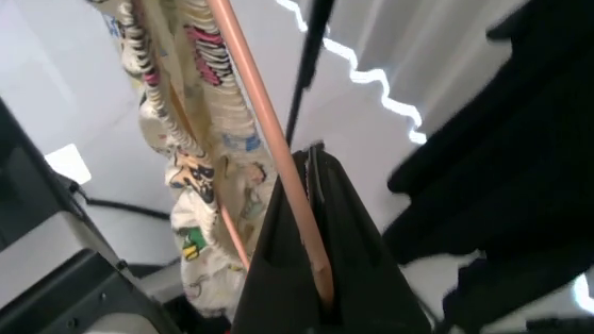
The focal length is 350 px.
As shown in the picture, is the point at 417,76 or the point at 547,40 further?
the point at 417,76

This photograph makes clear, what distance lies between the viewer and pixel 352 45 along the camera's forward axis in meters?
1.528

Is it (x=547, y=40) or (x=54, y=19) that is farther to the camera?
(x=54, y=19)

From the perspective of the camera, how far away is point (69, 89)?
4.036 feet

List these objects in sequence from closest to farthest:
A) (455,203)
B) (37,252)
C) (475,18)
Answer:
(37,252) → (455,203) → (475,18)

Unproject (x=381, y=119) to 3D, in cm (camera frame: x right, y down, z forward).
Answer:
(34.8, -19.5, 144.5)

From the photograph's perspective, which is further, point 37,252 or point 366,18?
point 366,18

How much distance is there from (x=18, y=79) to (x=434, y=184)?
146.5 cm

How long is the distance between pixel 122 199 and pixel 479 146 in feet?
3.389

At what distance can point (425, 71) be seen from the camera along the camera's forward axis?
131.8cm

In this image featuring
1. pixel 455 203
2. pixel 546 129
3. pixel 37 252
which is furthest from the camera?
pixel 455 203

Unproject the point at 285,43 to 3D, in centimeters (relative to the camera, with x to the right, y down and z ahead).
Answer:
(-5.2, -56.2, 156.8)

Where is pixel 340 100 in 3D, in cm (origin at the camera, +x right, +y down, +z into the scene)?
(18.1, -28.1, 147.6)

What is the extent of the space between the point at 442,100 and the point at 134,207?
1157mm

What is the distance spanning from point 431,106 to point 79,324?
4.356ft

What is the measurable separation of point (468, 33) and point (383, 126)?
446mm

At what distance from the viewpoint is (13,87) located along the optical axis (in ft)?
3.980

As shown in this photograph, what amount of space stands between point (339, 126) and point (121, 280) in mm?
1171

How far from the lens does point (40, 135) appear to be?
115.7cm

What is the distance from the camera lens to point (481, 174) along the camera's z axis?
54.1 centimetres

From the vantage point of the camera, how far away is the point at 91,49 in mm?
1304

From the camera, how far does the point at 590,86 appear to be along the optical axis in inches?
15.46

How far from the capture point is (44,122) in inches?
46.22
